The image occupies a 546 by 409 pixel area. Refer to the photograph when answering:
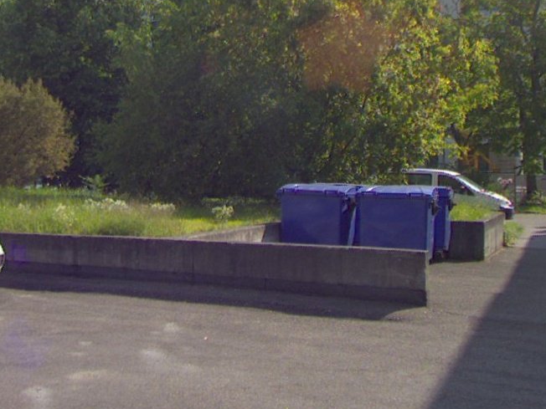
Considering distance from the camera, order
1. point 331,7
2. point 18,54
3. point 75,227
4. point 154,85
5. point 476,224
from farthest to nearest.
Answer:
1. point 18,54
2. point 154,85
3. point 331,7
4. point 476,224
5. point 75,227

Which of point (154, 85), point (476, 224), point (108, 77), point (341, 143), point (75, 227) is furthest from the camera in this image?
point (108, 77)

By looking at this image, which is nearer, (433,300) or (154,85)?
(433,300)

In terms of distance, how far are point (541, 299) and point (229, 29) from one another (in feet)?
37.6

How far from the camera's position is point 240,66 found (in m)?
19.2

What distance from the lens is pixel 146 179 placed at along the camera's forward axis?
20.1 meters

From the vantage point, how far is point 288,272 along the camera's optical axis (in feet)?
32.5

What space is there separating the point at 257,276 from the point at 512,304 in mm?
2867

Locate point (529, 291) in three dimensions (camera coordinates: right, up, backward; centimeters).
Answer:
(322, -106, -1170)

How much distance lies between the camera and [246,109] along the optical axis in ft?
61.4

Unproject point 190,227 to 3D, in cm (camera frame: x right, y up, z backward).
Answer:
(-124, -33, -1240)

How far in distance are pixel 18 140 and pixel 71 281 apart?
12.6 meters

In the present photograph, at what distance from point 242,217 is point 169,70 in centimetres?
541

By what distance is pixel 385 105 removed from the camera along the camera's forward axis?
20.0m

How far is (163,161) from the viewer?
63.9 feet

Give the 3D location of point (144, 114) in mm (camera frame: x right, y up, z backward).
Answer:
(-2925, 1985, -18744)

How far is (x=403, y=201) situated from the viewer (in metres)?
14.0

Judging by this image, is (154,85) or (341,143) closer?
(154,85)

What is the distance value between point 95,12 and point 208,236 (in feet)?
79.1

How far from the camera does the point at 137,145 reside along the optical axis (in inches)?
770

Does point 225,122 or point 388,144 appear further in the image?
point 388,144

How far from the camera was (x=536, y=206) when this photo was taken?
39468 mm

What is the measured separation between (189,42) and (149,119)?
1.98m
